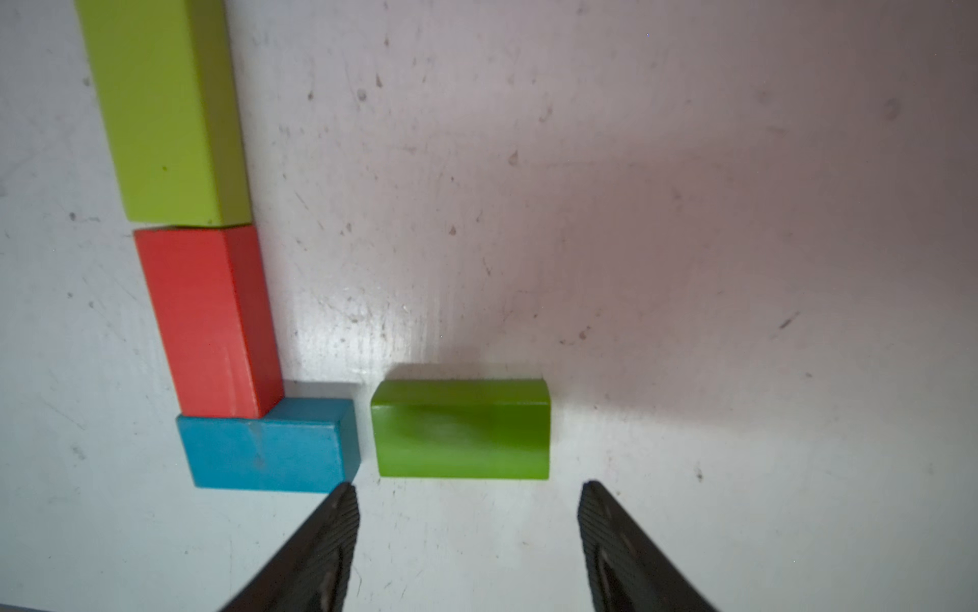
| the small dark-green wooden block near 460,429 left-right offset from the gripper axis (mm; use signs: + is right) | -6 |
| the blue wooden block near 264,451 along-axis distance ahead of gripper (mm) | 26 |
| fingers-to-small dark-green wooden block near 460,429 vertical offset, gripper frame (mm; use signs: + is up) | 2 |
| the small dark-green wooden block near 460,429 forward distance from tips along the tool axis (mm) | 22 |
